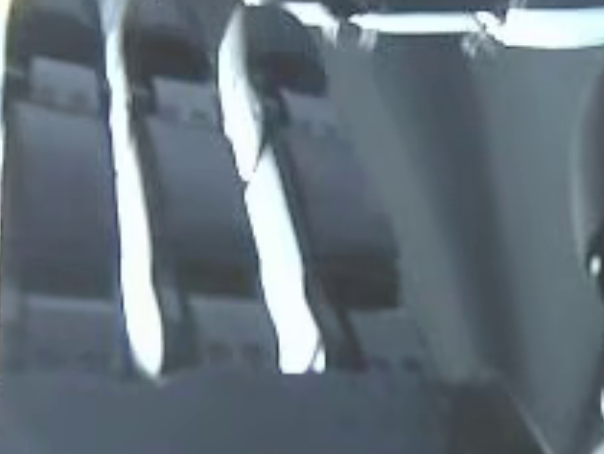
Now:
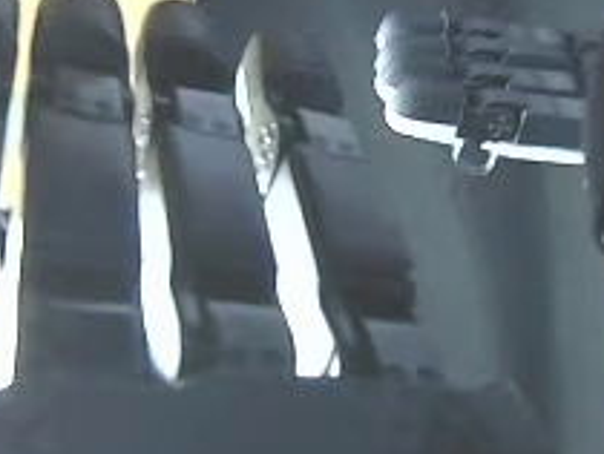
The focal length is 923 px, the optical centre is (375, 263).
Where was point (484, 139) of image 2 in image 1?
[352, 12]
